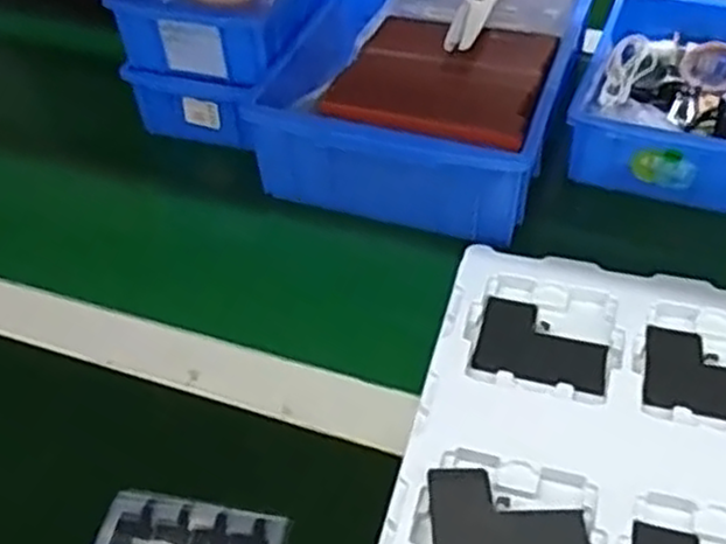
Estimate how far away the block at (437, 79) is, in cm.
60.5
